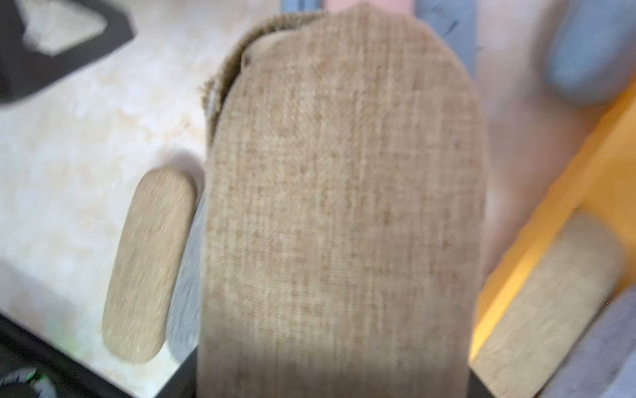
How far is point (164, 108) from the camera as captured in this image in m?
0.33

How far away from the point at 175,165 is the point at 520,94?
0.34 metres

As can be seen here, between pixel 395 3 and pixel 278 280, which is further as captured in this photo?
pixel 395 3

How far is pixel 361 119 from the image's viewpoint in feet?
0.20

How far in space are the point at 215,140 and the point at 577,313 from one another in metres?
0.28

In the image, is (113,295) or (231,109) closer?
(231,109)

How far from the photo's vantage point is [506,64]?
278 mm

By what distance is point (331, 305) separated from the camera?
6.4 cm

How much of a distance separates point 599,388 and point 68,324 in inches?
18.05

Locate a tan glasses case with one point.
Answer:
[341,214]

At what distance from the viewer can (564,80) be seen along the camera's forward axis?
0.24m

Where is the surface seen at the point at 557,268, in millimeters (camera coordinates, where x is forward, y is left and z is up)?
(230, -177, -47)

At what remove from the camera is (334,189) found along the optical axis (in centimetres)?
6.1

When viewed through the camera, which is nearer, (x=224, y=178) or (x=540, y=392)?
(x=224, y=178)

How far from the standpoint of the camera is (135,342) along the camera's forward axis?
0.28 metres

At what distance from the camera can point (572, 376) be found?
0.740ft

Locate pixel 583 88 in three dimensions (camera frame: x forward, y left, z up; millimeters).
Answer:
(241, -215, 83)
